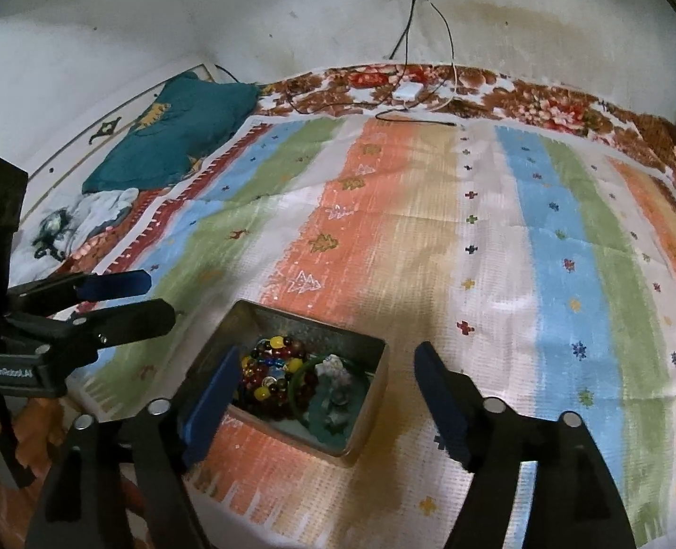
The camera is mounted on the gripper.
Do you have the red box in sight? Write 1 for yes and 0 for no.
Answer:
0
